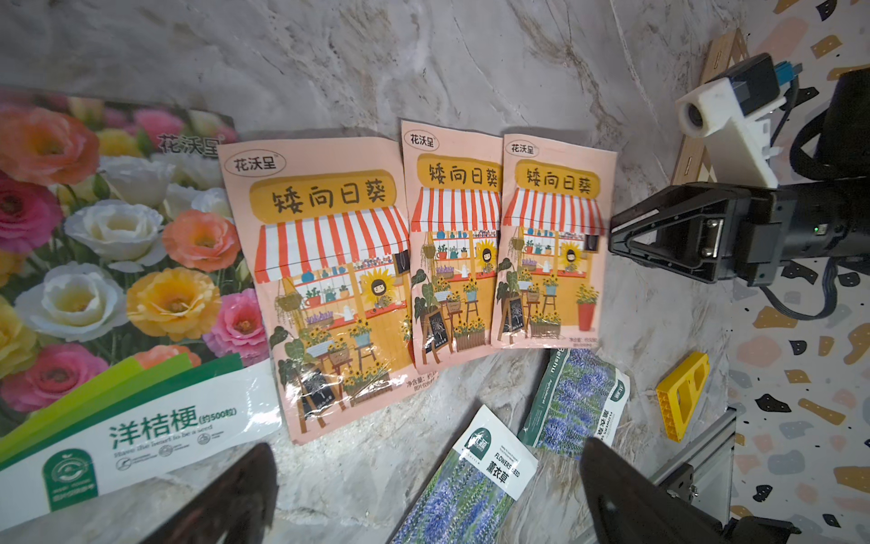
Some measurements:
> Measure the width of the flower seed packet at pixel x=315, y=193 from the image.
Approximately 9.7cm.
> How long is the flower seed packet at pixel x=315, y=193 please?
Somewhere around 17.2cm.
> Range to the flower seed packet at pixel x=315, y=193?
Estimated at 18.7cm.
